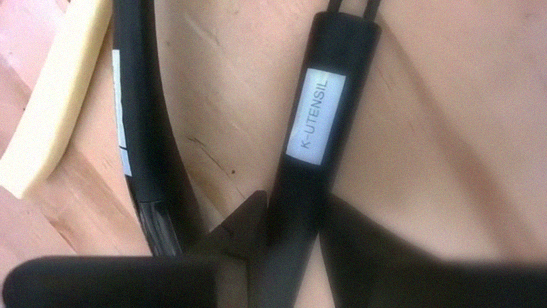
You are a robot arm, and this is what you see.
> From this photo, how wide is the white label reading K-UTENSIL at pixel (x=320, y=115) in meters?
0.011 m.
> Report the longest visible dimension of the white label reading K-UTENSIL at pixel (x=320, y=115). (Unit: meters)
0.027 m.
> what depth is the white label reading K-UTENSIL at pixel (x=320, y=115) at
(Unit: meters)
0.081 m.
